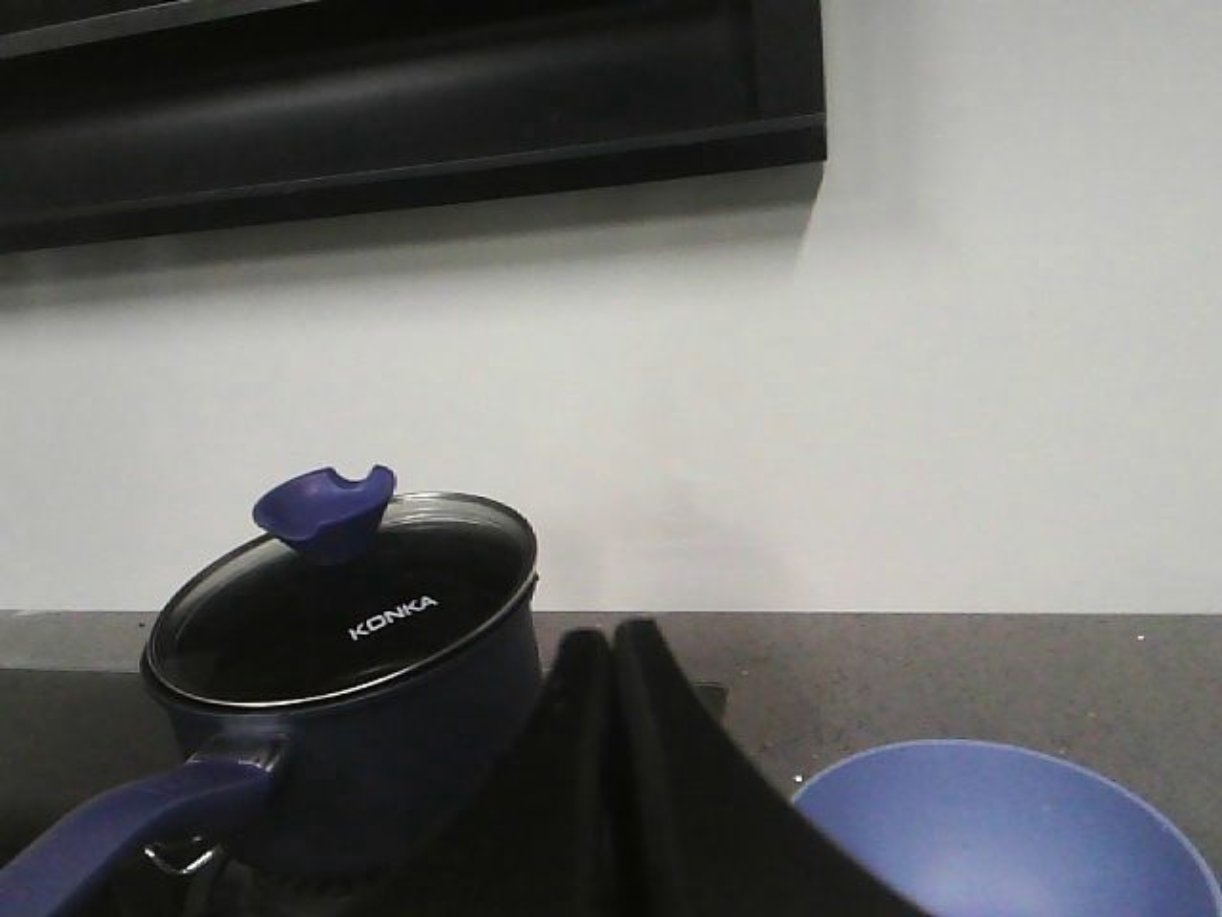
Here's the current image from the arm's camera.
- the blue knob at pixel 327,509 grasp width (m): 0.057
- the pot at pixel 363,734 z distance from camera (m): 0.356
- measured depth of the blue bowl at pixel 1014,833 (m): 0.387
